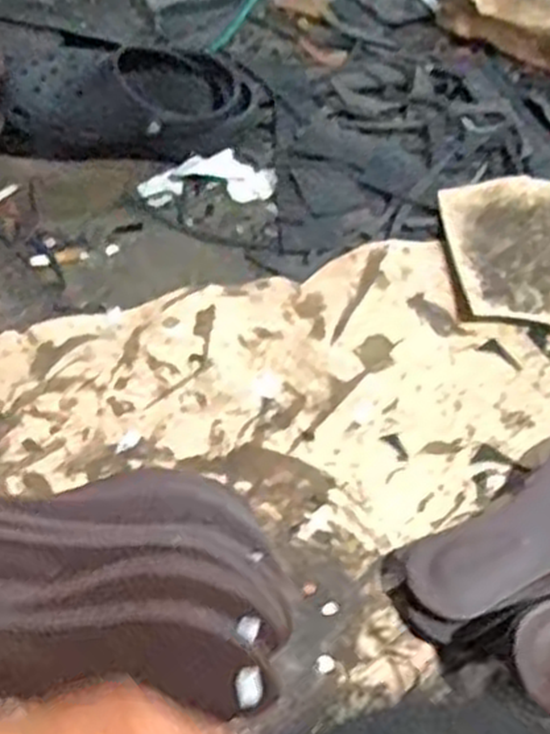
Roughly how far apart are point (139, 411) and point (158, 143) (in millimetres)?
305

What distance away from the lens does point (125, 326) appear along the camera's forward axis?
788 millimetres

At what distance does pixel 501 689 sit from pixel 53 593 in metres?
0.32

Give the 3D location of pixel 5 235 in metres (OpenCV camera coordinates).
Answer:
(-0.267, -0.129, 0.862)

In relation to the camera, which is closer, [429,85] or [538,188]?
[538,188]

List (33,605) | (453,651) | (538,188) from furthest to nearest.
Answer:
1. (538,188)
2. (453,651)
3. (33,605)

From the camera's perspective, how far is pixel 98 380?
0.75 m

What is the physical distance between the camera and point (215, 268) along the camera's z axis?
0.83 meters

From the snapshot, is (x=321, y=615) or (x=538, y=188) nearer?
(x=321, y=615)

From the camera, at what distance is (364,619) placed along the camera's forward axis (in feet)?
2.09

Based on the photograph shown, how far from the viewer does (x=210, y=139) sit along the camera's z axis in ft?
2.98

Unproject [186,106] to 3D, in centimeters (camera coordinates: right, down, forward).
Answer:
(-8.9, -25.1, 88.9)

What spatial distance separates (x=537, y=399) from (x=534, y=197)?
21.0 centimetres

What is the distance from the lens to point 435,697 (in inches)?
23.85

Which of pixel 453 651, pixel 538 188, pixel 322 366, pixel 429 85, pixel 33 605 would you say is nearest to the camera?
pixel 33 605

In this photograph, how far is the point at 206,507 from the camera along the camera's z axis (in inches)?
23.34

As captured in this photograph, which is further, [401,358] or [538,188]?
[538,188]

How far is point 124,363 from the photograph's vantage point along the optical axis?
0.76m

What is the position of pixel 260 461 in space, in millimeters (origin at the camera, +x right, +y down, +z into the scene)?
(-12, 78, 715)

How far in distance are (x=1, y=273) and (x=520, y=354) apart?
47.8 centimetres

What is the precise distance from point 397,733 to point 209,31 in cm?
77.6

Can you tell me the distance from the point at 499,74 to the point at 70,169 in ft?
1.46

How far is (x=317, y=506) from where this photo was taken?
2.279 ft
